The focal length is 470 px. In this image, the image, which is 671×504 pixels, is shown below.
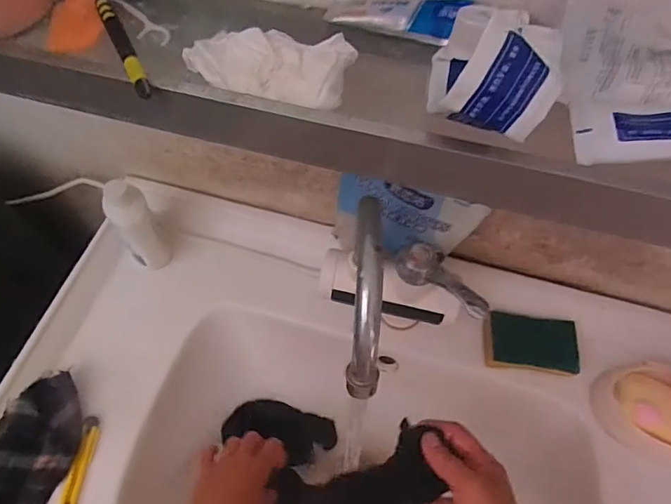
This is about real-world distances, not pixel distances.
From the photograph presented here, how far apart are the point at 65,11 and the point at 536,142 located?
34.6 centimetres

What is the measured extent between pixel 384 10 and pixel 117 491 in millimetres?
515

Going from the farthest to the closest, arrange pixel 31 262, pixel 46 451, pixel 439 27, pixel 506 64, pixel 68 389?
pixel 31 262 → pixel 68 389 → pixel 46 451 → pixel 439 27 → pixel 506 64

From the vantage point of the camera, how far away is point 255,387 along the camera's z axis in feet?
2.020

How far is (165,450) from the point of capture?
20.87 inches

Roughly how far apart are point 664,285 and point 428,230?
259 millimetres

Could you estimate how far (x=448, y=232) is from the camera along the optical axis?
0.481m

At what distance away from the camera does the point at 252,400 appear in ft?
2.009

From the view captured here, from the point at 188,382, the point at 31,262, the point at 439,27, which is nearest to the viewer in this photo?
the point at 439,27

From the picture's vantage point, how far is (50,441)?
1.565 feet

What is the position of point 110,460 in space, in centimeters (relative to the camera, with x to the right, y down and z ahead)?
(-24.3, 22.5, 49.1)

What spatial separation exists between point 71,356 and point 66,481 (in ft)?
0.456

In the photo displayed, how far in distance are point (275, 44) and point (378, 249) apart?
0.152 metres

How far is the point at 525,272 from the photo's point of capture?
56.9cm

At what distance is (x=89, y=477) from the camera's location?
0.476 m

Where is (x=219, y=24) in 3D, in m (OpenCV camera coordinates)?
(-0.089, -0.172, 0.350)

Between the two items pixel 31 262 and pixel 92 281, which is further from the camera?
pixel 31 262

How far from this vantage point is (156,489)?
0.507 meters

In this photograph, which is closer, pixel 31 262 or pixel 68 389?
pixel 68 389

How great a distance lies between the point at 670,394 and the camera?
19.73 inches

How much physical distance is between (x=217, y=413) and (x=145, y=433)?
9.6 cm

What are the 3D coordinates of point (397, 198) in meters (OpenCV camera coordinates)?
(0.061, -0.054, 0.476)

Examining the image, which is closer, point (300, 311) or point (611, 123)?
point (611, 123)
